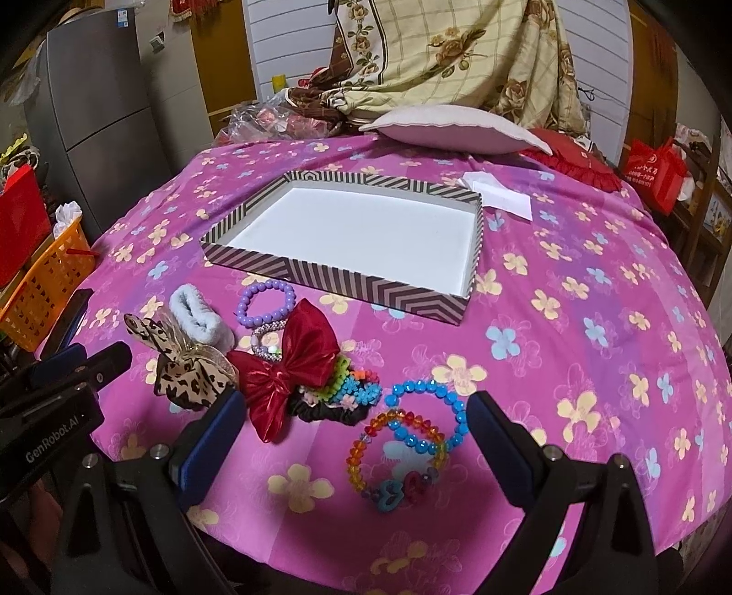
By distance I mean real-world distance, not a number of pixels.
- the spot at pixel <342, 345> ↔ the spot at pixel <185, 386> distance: 14 cm
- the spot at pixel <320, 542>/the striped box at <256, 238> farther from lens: the striped box at <256, 238>
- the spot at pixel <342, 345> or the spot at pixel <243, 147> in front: the spot at pixel <342, 345>
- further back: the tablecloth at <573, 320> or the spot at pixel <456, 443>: the tablecloth at <573, 320>
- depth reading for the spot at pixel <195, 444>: 7 cm
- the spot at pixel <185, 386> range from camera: 15 cm
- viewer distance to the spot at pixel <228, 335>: 24 cm
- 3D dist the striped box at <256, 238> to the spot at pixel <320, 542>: 36 cm
